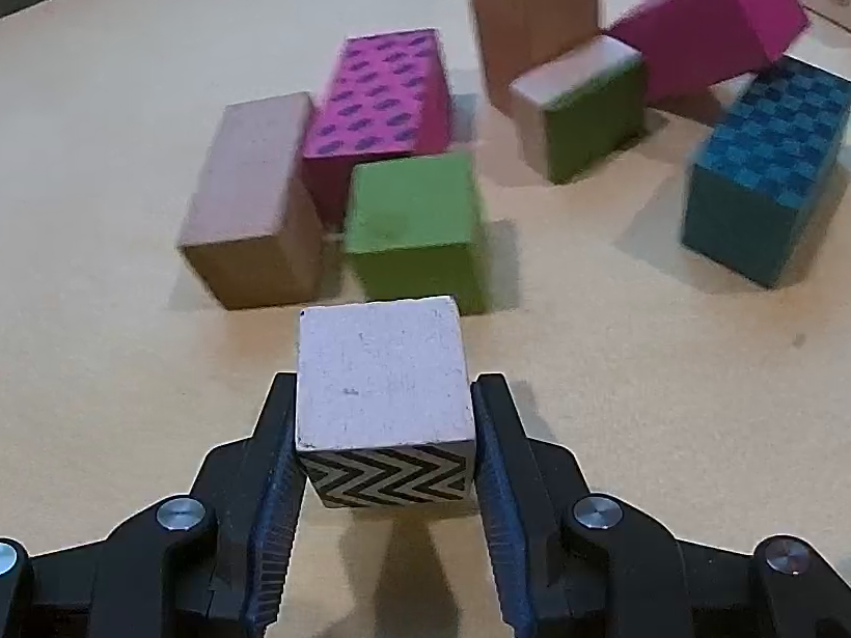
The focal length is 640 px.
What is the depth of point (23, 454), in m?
0.158
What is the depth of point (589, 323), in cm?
14.9
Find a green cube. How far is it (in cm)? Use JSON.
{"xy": [417, 210], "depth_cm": 14.8}
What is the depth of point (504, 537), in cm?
8.1
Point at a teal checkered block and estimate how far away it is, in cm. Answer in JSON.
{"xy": [763, 167], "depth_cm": 13.0}
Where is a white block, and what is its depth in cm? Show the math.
Location: (382, 425)
Endpoints: (297, 410), (470, 397)
Span in pixels = sqrt((470 - 297)**2 + (410 - 397)**2) = 173 px
True span ~ 2.8 cm
Distance = focal length * true span / span in pixels = 640 * 2.8 / 173 = 10.4 cm
